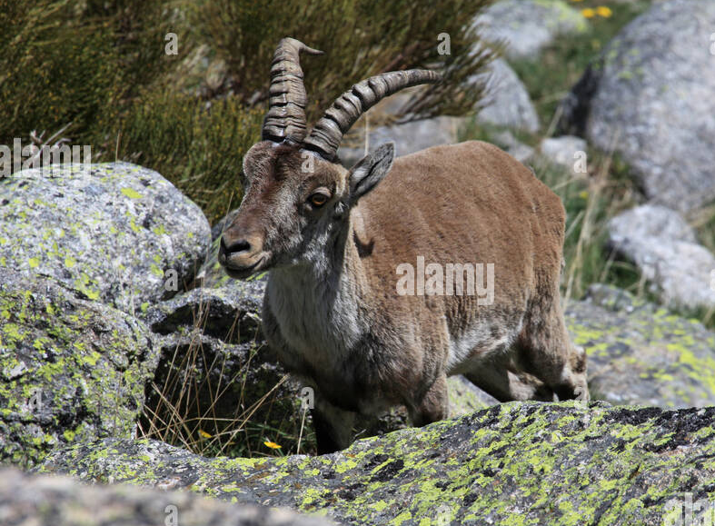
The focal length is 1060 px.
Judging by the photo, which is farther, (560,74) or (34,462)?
(560,74)

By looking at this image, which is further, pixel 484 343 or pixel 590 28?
pixel 590 28

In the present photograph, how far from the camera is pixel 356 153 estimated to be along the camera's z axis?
347 inches

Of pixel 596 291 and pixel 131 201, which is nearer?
pixel 131 201

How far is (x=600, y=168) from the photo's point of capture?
11.7 meters

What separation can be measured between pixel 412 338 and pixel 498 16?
29.8ft

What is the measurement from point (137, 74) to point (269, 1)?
111cm

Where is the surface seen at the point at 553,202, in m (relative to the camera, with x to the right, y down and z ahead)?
(1.31, -0.41, 7.02)

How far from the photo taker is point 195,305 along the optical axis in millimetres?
5628

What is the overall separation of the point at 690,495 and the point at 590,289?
6.02 m

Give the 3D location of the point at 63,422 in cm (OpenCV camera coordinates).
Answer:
(-131, 72, 481)

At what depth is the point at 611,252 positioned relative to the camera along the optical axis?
33.5 ft

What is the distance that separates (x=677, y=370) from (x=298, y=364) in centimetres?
379

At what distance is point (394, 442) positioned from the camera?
13.9ft

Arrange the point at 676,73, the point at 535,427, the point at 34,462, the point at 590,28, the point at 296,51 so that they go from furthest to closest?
the point at 590,28, the point at 676,73, the point at 296,51, the point at 34,462, the point at 535,427

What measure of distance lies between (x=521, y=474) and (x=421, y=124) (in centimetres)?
628

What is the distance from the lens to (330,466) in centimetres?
413

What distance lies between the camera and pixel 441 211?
19.6ft

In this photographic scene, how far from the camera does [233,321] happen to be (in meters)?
5.75

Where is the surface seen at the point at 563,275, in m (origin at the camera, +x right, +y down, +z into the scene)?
(1.90, 0.12, 9.67)

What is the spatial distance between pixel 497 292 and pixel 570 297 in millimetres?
3328

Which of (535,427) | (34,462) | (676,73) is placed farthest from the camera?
(676,73)

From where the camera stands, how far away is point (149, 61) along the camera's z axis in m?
8.12
